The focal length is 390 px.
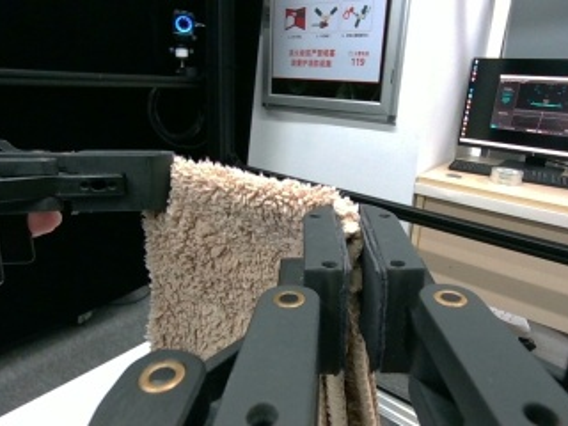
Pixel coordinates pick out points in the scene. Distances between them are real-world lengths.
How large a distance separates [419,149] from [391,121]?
0.468 ft

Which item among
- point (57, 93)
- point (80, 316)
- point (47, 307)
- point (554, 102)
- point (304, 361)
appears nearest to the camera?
point (304, 361)

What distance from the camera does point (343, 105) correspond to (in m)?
1.424

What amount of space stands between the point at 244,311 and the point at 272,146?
1.577 metres

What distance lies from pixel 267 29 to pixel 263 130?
16.18 inches

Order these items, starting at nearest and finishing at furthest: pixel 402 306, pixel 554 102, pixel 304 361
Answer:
pixel 304 361 → pixel 402 306 → pixel 554 102

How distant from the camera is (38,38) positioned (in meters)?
1.140

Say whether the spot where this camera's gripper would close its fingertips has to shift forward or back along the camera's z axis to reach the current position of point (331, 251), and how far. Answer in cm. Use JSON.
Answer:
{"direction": "back", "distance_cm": 2.8}

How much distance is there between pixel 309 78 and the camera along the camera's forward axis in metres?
1.500

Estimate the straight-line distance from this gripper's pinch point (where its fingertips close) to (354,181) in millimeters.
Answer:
1402

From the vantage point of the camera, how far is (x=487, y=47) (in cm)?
160.9

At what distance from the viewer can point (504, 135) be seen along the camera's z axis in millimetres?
1485

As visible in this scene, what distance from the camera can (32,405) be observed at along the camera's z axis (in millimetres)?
539

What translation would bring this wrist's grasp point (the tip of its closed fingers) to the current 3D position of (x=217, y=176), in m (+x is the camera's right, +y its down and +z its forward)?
(-0.046, -0.022, 0.058)

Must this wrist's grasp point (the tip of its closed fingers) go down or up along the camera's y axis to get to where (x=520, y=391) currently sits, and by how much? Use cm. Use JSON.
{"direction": "down", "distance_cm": 1.7}

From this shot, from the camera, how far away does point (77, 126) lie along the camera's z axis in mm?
1294

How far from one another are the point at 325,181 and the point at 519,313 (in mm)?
848

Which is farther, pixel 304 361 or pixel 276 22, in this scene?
pixel 276 22

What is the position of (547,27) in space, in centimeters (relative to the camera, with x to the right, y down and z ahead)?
(109.0, -76.8, 150.2)

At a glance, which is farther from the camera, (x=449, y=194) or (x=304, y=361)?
(x=449, y=194)

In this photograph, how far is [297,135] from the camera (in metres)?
1.612

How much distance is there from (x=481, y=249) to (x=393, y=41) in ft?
2.532

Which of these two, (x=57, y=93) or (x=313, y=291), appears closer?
(x=313, y=291)

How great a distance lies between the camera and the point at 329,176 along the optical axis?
1.555 metres

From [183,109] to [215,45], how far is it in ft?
0.961

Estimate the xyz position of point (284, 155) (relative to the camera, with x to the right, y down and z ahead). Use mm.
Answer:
(8, -250, 1682)

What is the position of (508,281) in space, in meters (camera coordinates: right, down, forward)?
(0.769, 0.235, 1.260)
